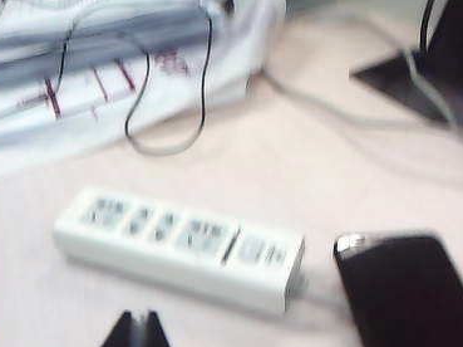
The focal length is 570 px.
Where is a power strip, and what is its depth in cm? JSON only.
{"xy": [227, 260], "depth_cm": 41.2}
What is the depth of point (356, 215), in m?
0.487
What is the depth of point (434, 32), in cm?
68.7
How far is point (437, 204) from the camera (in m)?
0.488
